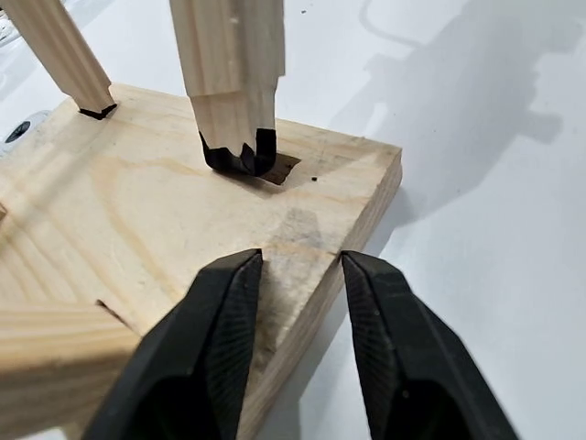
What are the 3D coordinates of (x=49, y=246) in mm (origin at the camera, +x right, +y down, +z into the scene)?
(-118, 3, 131)

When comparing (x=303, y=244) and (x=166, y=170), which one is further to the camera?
(x=166, y=170)

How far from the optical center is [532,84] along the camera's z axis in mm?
153

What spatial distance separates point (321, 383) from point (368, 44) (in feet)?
0.729

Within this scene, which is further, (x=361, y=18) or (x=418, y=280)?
(x=361, y=18)

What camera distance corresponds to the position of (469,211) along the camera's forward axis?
12.7 centimetres

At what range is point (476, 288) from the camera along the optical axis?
0.371 ft

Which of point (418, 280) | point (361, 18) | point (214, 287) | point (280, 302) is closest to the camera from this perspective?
point (214, 287)

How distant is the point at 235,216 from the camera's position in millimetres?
116

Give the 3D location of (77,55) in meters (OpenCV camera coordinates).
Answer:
(-0.137, -0.114, 0.170)

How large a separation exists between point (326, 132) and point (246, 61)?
0.047 m

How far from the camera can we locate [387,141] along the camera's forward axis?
6.22 inches

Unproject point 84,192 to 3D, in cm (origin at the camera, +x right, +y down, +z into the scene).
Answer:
(-11.2, -2.5, 14.5)

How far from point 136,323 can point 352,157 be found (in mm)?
108

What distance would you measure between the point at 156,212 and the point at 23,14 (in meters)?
0.144

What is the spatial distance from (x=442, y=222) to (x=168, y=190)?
130 millimetres

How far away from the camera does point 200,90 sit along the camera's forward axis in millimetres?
113

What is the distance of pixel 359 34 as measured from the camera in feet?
0.689

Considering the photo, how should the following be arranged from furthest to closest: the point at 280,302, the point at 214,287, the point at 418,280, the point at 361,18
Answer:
the point at 361,18 → the point at 418,280 → the point at 280,302 → the point at 214,287

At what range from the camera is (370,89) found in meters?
0.181

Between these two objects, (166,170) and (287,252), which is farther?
(166,170)

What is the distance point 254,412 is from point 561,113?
20.0 cm

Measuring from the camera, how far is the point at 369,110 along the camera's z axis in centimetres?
17.3
